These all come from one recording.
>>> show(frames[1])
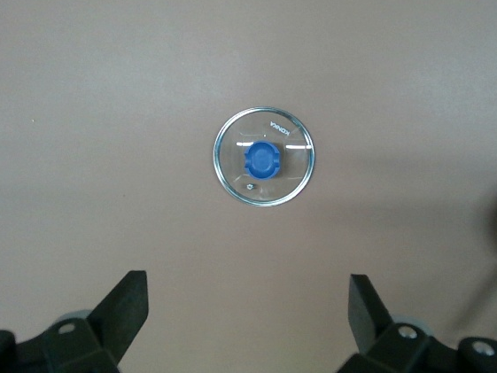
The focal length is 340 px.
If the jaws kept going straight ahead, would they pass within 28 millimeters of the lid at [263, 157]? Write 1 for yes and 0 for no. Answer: 0
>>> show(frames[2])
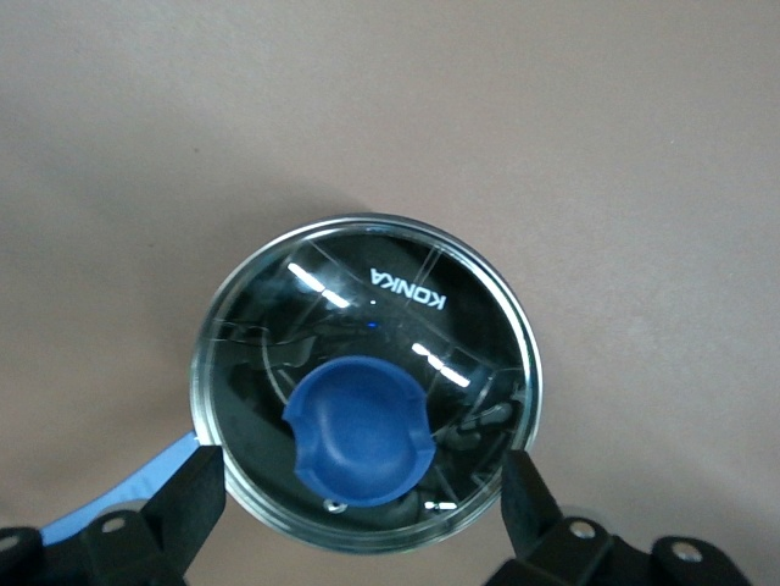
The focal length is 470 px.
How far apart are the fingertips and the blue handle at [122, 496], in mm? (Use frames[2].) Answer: It measures 150 millimeters.
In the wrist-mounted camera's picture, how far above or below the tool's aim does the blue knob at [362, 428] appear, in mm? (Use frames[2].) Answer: About 9 millimeters up.
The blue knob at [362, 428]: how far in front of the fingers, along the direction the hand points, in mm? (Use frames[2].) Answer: About 23 millimeters along the axis.
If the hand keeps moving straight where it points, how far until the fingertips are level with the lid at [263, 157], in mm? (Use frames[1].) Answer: I'd say 377 millimeters.
